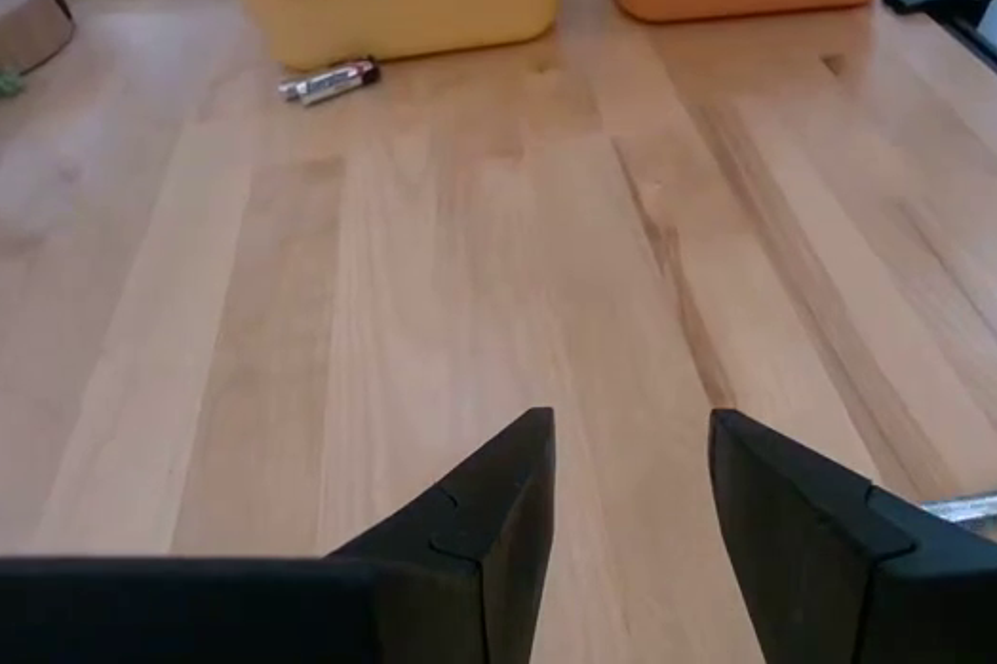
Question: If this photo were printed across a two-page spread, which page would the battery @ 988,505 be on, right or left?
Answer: Right.

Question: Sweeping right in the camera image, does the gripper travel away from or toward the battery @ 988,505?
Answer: Toward.

